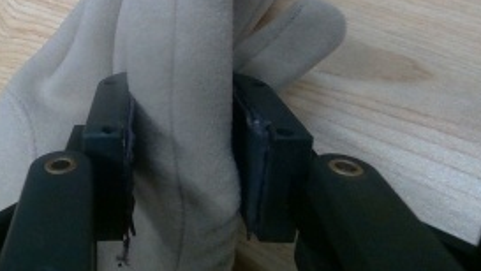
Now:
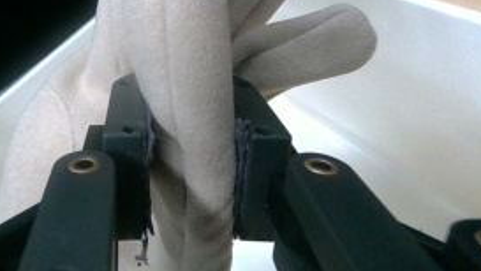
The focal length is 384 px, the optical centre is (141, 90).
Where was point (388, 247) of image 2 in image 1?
on the gripper
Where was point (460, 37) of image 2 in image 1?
out of view
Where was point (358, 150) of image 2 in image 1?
out of view
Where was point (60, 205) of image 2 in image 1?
on the gripper
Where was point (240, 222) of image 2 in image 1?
on the gripper
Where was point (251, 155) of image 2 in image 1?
on the gripper
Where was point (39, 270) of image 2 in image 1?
on the gripper
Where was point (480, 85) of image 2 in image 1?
out of view
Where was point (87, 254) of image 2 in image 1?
on the gripper
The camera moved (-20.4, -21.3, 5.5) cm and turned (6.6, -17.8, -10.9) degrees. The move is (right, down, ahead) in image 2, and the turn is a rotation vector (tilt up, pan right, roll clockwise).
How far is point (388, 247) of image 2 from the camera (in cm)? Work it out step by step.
In image 1: it moves with the camera, so can't triangulate
Depth by eye ≈ 5.3 cm
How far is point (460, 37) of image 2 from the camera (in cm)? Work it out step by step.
In image 1: out of view, so can't triangulate
Depth by eye ≈ 14.9 cm
